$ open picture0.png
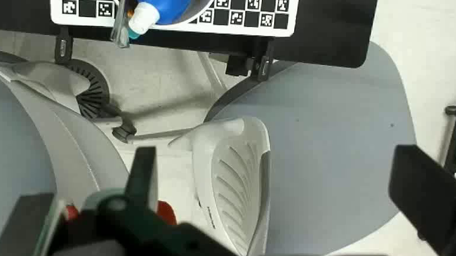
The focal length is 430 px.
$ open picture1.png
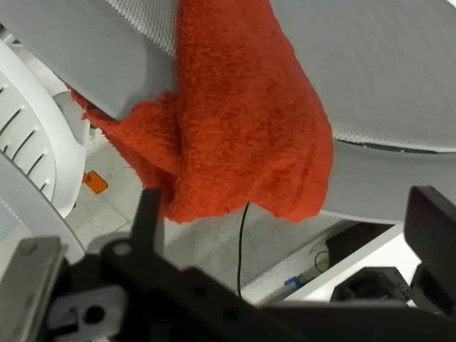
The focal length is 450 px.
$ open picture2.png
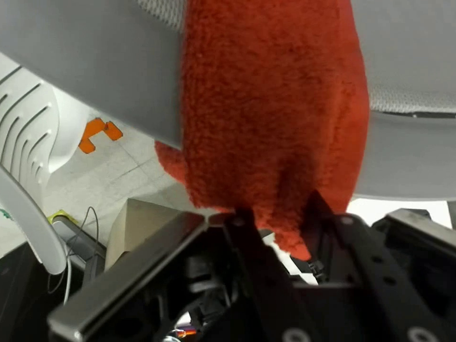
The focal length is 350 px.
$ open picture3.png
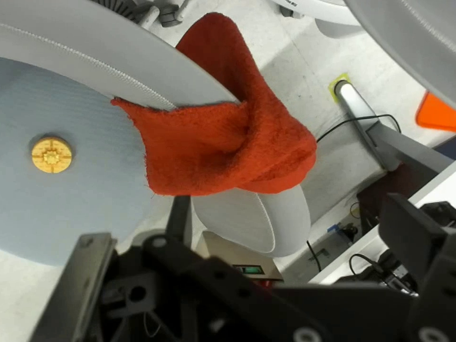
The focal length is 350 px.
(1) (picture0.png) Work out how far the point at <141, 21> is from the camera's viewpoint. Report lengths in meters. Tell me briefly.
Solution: Approximately 0.412 metres.
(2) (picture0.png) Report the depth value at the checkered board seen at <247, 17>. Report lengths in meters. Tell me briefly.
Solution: 0.516 metres.
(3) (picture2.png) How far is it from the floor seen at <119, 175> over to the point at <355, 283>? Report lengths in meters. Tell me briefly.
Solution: Just about 1.260 metres.
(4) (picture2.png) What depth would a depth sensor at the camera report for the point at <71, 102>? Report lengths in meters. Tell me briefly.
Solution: Its depth is about 0.594 metres.
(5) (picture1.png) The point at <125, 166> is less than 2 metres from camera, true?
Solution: Yes.
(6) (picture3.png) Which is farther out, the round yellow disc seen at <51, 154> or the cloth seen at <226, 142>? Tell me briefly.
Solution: That would be the round yellow disc.
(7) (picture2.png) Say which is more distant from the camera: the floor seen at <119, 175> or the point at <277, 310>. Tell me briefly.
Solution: The floor seen at <119, 175> is farther.
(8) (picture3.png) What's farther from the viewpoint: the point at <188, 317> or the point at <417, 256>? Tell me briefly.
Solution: Probably the point at <417, 256>.
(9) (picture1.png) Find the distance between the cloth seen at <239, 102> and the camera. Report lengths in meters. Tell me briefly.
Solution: Around 0.213 metres.
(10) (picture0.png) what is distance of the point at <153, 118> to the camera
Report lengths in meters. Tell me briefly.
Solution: Its depth is about 1.365 metres.
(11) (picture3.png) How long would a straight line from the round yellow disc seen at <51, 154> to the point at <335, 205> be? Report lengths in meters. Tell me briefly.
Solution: About 1.197 metres apart.
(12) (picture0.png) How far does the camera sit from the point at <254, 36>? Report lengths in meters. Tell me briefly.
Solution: 0.571 metres, roughly.
